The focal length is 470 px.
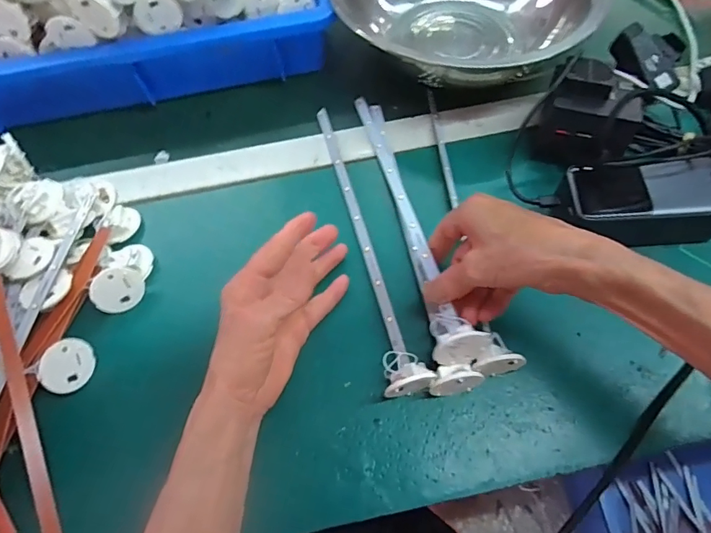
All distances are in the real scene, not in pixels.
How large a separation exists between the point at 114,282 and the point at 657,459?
3.719 ft

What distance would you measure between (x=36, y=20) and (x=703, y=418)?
655 mm

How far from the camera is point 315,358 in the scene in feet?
1.195

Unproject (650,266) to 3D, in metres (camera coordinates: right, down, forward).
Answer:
(0.159, 0.000, 0.246)

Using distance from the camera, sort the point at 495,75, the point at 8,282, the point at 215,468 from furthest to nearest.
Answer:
the point at 495,75
the point at 8,282
the point at 215,468

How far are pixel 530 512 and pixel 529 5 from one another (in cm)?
93.4

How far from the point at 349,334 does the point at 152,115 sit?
333 mm

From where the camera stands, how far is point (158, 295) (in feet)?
1.375

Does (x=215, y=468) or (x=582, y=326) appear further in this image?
(x=582, y=326)

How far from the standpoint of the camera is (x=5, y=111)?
0.469m

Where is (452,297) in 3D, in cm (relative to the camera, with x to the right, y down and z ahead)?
(7.0, 2.2, 33.4)

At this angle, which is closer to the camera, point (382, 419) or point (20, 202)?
point (382, 419)

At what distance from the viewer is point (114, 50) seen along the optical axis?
43.8cm

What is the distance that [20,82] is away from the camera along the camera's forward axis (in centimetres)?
45.3

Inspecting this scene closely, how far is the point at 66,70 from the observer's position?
17.42 inches

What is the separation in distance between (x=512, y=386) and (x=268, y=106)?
0.378 meters

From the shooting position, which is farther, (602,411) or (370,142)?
(370,142)

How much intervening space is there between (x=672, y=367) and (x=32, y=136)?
626 millimetres

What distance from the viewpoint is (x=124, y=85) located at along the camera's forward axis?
466mm

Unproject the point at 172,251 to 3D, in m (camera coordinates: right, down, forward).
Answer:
(-0.167, -0.014, 0.435)

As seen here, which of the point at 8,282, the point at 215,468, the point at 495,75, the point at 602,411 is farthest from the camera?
the point at 495,75

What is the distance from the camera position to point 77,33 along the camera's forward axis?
16.99 inches

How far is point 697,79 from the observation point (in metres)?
0.451
